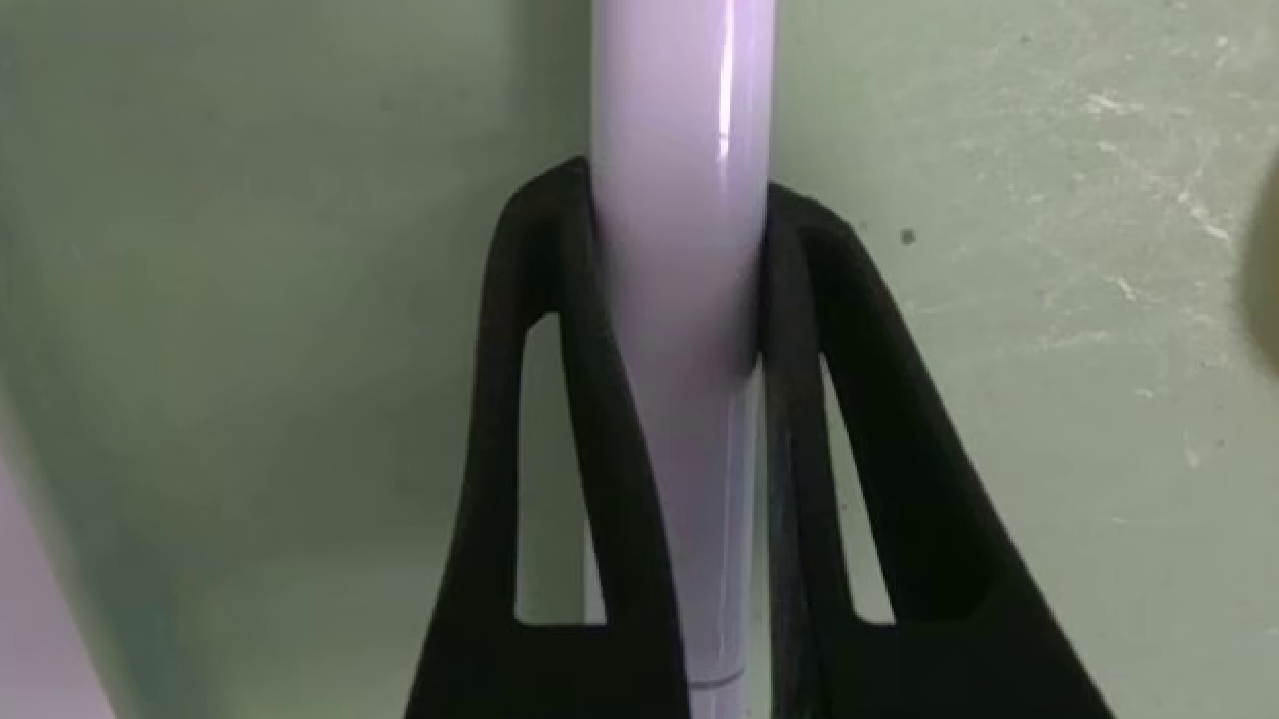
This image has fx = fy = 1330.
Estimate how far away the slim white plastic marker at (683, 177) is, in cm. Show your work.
Actual size ≈ 1.8 cm
Opposite edges: (593, 176), (767, 179)
Size in the image = sqrt((767 - 593)^2 + (179 - 176)^2) = 174 px
Distance = focal length * actual size / size in the image = 1330 * 1.8 / 174 = 13.8 cm
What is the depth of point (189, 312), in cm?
13.1
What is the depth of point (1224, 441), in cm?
13.6
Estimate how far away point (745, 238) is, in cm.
13.9
